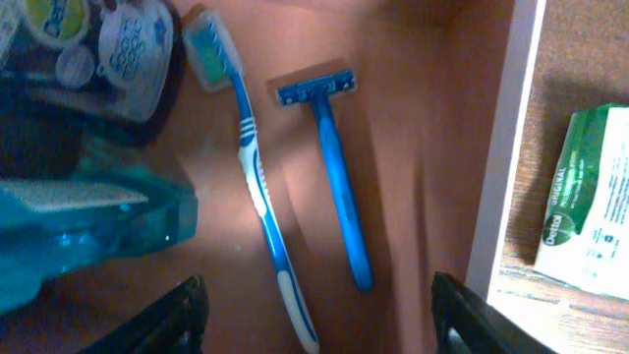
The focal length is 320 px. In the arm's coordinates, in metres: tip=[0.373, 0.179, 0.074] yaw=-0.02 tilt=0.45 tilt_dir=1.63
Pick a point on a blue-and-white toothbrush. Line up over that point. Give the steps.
Blue-and-white toothbrush: at (257, 193)
Where the gripper would land: (317, 241)
Error right in the image ≈ -0.033 m
Error up in the image ≈ 0.027 m
Image right, in the arm's axes = (cos(yaw), sin(yaw)) = (cos(-0.02), sin(-0.02)) = (1.000, -0.020)
Image up, in the arm's axes = (-sin(yaw), cos(yaw)) = (0.020, 1.000)
Move = error right × image right + error up × image up = -0.033 × (1.000, -0.020) + 0.027 × (0.020, 1.000) = (-0.032, 0.028) m
New position = tip + move = (0.373, 0.179) + (-0.032, 0.028) = (0.341, 0.207) m
Distance to move = √((-0.032)² + 0.028²) = 0.043 m
Lined up before moving (within 0.02 m)? 0.043 ≥ 0.02, so no
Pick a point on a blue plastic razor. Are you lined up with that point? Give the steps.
Blue plastic razor: at (336, 193)
Where the gripper would land: (317, 241)
Error right in the image ≈ 0.010 m
Error up in the image ≈ 0.027 m
Image right, in the arm's axes = (cos(yaw), sin(yaw)) = (cos(-0.02), sin(-0.02)) = (1.000, -0.020)
Image up, in the arm's axes = (-sin(yaw), cos(yaw)) = (0.020, 1.000)
Move = error right × image right + error up × image up = 0.010 × (1.000, -0.020) + 0.027 × (0.020, 1.000) = (0.011, 0.027) m
New position = tip + move = (0.373, 0.179) + (0.011, 0.027) = (0.384, 0.206) m
Distance to move = √(0.011² + 0.027²) = 0.029 m
Lined up (within 0.02 m)? 0.029 ≥ 0.02, so no
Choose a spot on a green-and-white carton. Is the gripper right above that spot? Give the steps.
Green-and-white carton: at (590, 211)
Where the gripper would land: (317, 241)
Error right in the image ≈ 0.130 m
Error up in the image ≈ 0.020 m
Image right, in the arm's axes = (cos(yaw), sin(yaw)) = (cos(-0.02), sin(-0.02)) = (1.000, -0.020)
Image up, in the arm's axes = (-sin(yaw), cos(yaw)) = (0.020, 1.000)
Move = error right × image right + error up × image up = 0.130 × (1.000, -0.020) + 0.020 × (0.020, 1.000) = (0.130, 0.017) m
New position = tip + move = (0.373, 0.179) + (0.130, 0.017) = (0.503, 0.196) m
Distance to move = √(0.130² + 0.017²) = 0.131 m
Lined up (within 0.02 m)? 0.131 ≥ 0.02, so no
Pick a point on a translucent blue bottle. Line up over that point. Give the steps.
Translucent blue bottle: at (89, 232)
Where the gripper would land: (317, 241)
Error right in the image ≈ -0.071 m
Error up in the image ≈ 0.018 m
Image right, in the arm's axes = (cos(yaw), sin(yaw)) = (cos(-0.02), sin(-0.02)) = (1.000, -0.020)
Image up, in the arm's axes = (-sin(yaw), cos(yaw)) = (0.020, 1.000)
Move = error right × image right + error up × image up = -0.071 × (1.000, -0.020) + 0.018 × (0.020, 1.000) = (-0.071, 0.019) m
New position = tip + move = (0.373, 0.179) + (-0.071, 0.019) = (0.302, 0.198) m
Distance to move = √((-0.071)² + 0.019²) = 0.073 m
Lined up before moving (within 0.02 m)? 0.073 ≥ 0.02, so no
